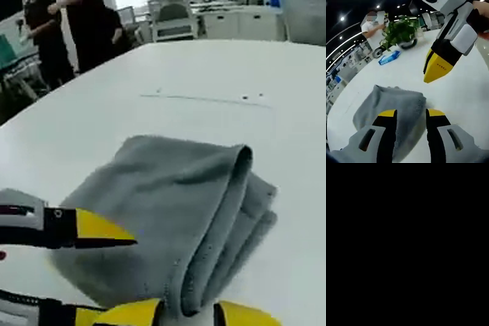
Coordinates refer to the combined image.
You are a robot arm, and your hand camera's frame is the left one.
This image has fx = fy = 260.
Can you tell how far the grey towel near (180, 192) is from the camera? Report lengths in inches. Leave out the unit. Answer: 9.5
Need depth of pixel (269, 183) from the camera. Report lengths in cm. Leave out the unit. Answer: 26.5
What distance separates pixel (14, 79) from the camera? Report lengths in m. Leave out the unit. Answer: 1.802
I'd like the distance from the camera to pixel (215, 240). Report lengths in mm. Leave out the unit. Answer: 193
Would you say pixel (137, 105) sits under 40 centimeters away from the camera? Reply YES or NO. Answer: NO
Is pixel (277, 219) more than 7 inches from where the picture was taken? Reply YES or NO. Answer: YES
